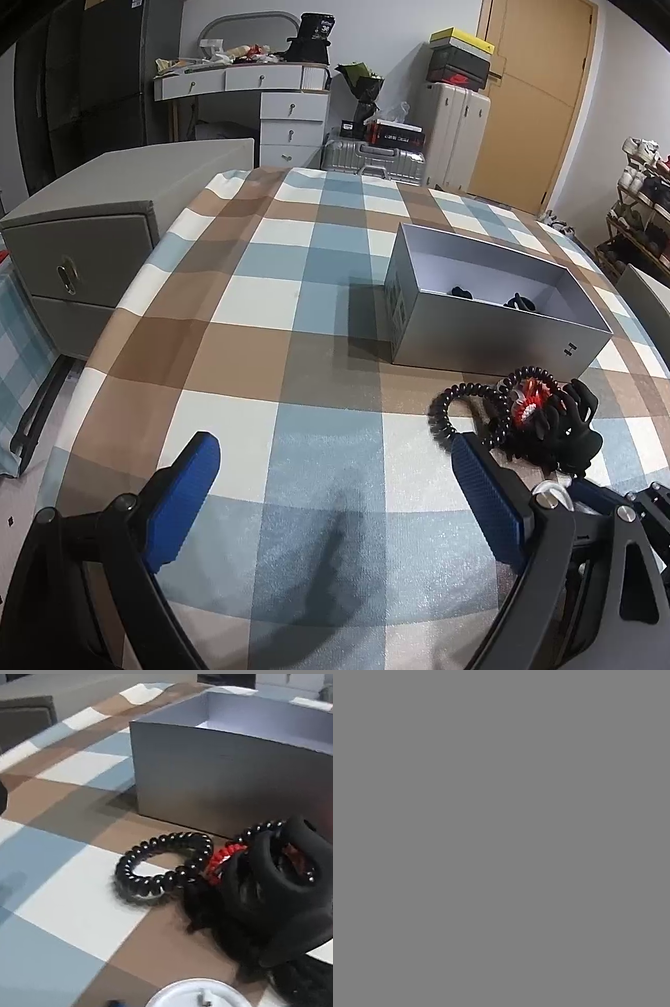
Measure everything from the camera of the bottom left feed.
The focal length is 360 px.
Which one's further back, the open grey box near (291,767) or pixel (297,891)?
The open grey box near (291,767) sits farther back.
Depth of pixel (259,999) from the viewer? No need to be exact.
I'd say 12 cm.
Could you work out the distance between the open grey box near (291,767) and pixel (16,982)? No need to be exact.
Straight line: 16 cm.
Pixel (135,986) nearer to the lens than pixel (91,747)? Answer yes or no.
yes
